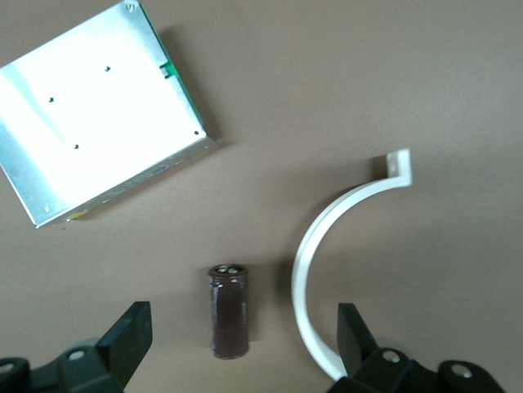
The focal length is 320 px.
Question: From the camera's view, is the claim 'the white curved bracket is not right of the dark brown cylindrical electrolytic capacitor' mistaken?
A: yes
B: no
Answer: A

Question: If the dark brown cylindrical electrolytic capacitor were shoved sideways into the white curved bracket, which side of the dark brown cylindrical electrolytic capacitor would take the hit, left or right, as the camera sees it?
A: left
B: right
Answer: B

